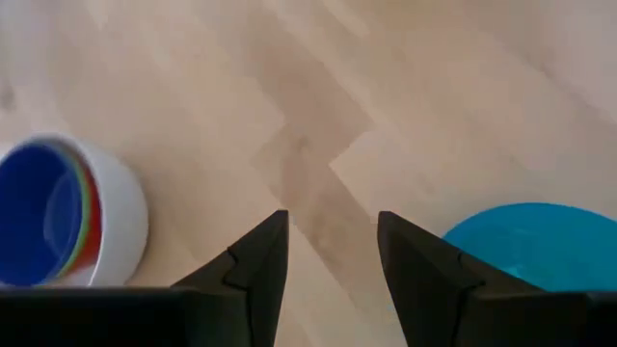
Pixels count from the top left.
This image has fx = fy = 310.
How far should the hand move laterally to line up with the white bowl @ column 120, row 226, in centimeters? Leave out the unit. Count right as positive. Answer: -15
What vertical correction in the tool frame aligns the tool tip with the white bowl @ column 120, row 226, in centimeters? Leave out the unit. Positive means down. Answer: 6
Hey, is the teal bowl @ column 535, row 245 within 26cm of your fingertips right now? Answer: yes
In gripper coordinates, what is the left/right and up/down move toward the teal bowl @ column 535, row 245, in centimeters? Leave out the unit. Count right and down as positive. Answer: (12, 4)
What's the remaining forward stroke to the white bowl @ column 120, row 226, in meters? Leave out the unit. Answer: 0.11
